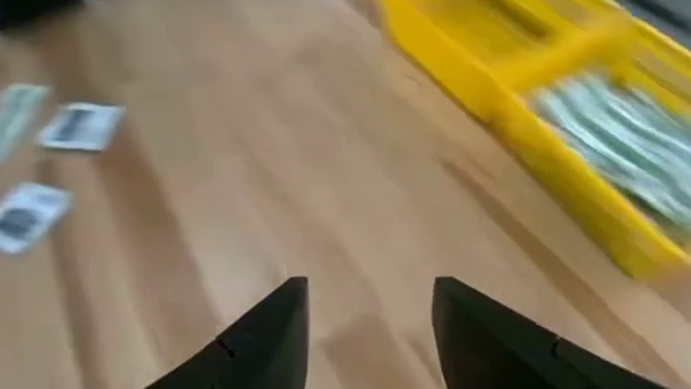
From this vantage point, how far off is the point at column 231, row 367? Answer in inches. Digits only.
2.5
i need the depth for the point at column 562, row 342
Answer in inches. Digits only.
2.9
The point at column 516, row 213 — depth? Answer in inches. Digits only.
12.3
Determine whether the point at column 253, row 189 is located at a distance greater than 7 in from the camera.
Yes
what depth is the point at column 292, row 199 at
Answer in inches. Digits only.
13.2
Not the pixel distance, the real one: how far is the point at column 562, row 342 from the point at column 516, row 213? Answer in inches. Digits only.
9.9
What distance separates the point at column 602, row 196 from the camera? Answer in inches. Digits only.
10.5
Camera distance of the point at column 623, row 354? Answer in inches. Digits only.
10.1
